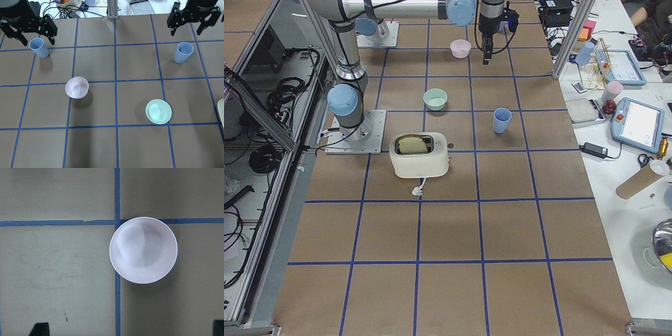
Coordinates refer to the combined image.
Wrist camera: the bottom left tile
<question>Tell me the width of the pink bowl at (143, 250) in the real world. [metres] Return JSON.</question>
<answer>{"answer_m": 0.120}</answer>
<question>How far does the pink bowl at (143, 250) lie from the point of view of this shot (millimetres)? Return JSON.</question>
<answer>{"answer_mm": 507}</answer>
